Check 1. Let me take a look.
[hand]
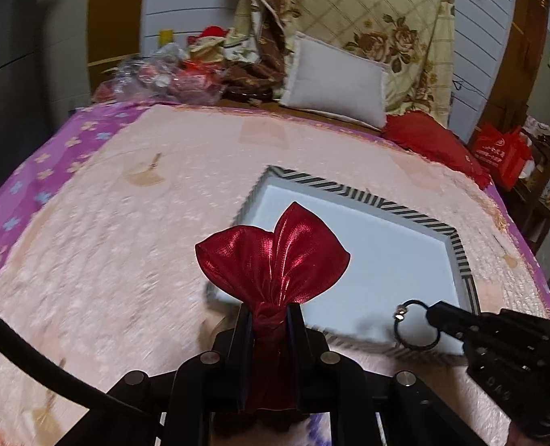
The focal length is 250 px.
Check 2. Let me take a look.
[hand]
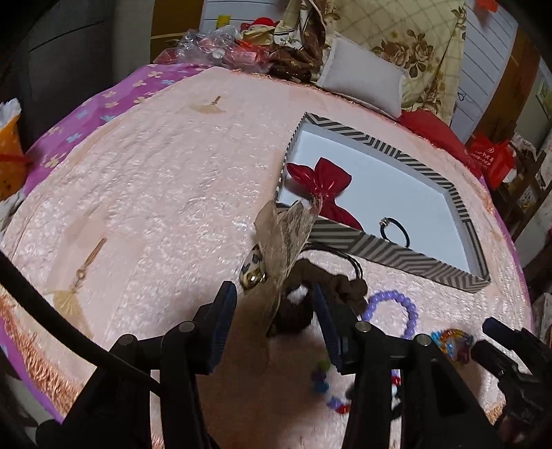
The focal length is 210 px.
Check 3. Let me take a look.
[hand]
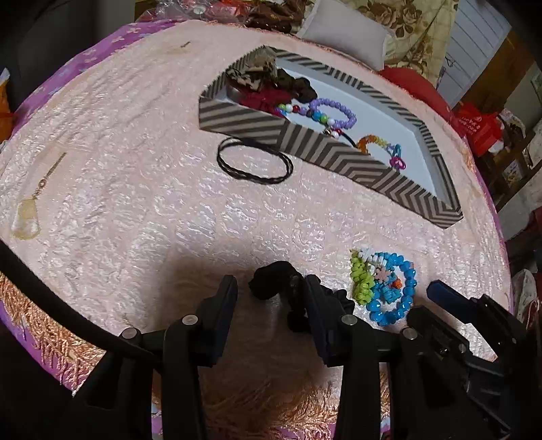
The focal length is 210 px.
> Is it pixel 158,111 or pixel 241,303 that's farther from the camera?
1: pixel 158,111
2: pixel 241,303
1
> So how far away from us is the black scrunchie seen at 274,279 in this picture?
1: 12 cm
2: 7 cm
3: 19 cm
1
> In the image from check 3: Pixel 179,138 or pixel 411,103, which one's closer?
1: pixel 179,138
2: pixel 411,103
1
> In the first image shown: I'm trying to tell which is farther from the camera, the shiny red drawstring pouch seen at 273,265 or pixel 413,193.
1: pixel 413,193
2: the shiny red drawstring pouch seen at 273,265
1
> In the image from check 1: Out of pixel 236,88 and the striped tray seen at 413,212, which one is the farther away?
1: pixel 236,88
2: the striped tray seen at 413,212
1
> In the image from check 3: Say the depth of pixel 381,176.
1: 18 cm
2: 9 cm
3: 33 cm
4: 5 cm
1
